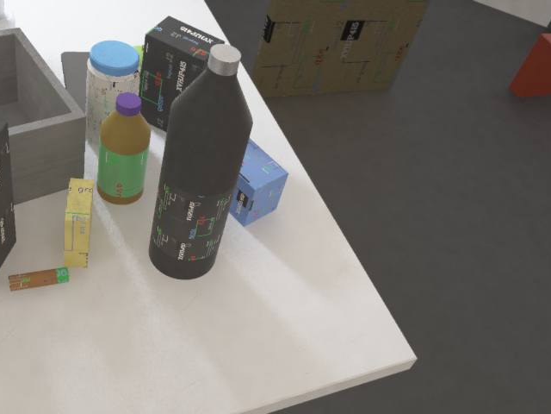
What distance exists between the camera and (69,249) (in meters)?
0.763

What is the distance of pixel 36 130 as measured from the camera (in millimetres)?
767

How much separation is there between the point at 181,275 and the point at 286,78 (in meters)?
1.641

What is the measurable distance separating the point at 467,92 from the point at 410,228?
949 millimetres

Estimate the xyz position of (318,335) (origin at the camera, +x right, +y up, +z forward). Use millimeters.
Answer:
(53, -160, 807)

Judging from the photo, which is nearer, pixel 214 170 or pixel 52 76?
pixel 214 170

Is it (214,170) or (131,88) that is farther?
(131,88)

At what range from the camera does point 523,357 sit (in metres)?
1.841

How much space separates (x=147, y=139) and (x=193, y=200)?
148mm

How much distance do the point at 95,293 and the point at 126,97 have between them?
0.789ft

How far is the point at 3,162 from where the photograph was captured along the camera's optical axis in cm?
68.0

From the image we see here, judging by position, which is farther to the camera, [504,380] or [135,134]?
[504,380]

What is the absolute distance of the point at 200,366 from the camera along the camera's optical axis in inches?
29.11

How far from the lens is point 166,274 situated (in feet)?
2.664

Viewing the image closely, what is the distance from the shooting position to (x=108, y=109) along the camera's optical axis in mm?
879

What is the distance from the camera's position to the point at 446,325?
6.079 feet

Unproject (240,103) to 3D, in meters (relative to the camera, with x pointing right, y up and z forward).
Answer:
(-0.035, 0.105, 0.655)
